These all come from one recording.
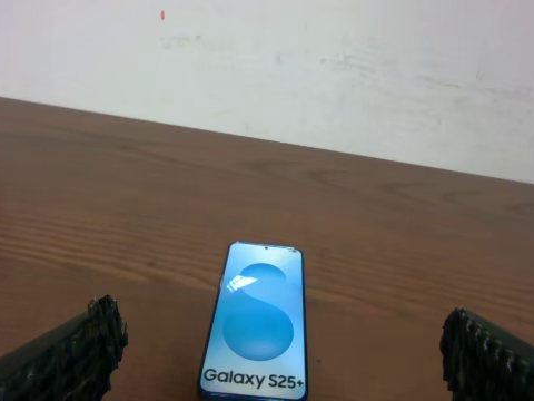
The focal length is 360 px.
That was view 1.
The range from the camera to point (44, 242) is 34.5 centimeters.
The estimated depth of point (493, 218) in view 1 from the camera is 49.3 centimeters.
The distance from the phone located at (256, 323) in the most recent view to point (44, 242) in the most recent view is 21.7 centimeters.
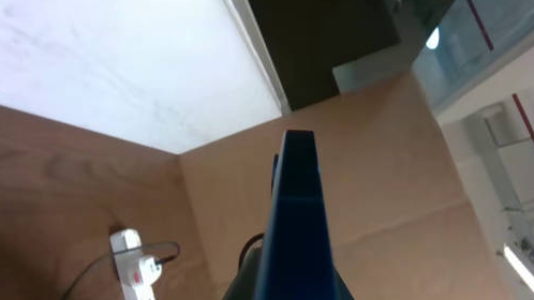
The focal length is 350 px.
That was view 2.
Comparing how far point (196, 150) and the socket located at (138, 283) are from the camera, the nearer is the socket located at (138, 283).
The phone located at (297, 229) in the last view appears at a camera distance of 7.5 centimeters.
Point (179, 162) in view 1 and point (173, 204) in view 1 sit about 10.7 centimeters from each other.
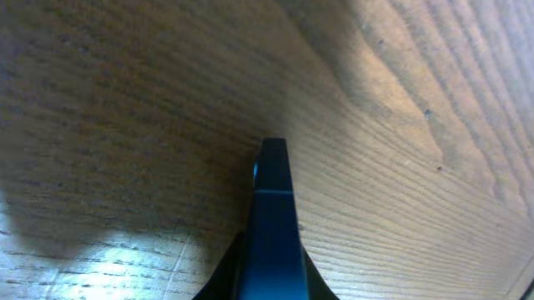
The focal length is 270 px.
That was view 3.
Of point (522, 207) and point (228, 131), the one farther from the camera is point (522, 207).
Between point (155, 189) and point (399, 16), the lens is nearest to point (155, 189).
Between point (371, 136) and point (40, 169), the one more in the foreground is point (40, 169).
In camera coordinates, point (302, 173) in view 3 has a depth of 10.6 centimeters.
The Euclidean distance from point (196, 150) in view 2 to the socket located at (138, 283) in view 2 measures 52.5 centimeters.
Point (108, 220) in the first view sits 38.6 centimeters from the camera.
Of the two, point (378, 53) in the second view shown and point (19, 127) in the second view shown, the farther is point (378, 53) in the second view shown.
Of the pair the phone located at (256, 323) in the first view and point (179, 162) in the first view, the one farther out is point (179, 162) in the first view.
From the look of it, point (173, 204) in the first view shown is 42.4 centimeters from the camera.
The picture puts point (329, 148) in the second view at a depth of 100.7 centimeters.
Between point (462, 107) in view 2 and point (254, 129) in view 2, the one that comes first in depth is point (254, 129) in view 2.
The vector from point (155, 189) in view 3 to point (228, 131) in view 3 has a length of 2.8 centimeters.
